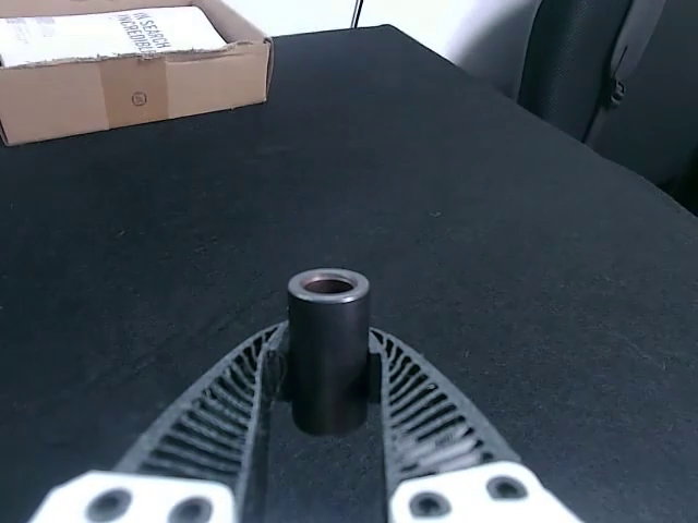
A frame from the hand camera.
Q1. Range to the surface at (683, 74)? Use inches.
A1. 28.0 in

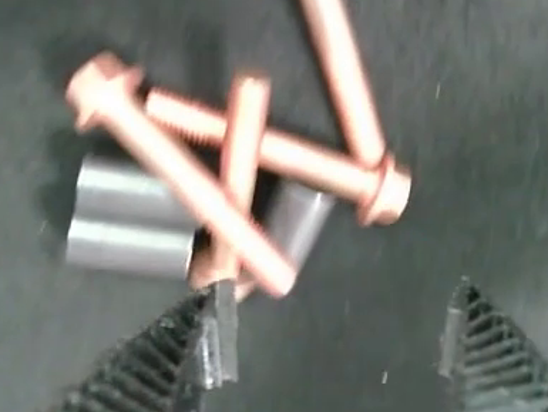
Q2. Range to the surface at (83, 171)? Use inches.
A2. 6.7 in

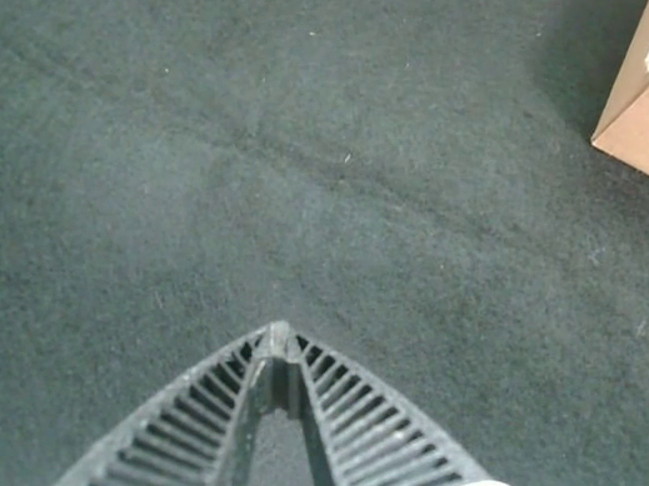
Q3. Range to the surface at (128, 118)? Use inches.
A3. 7.7 in

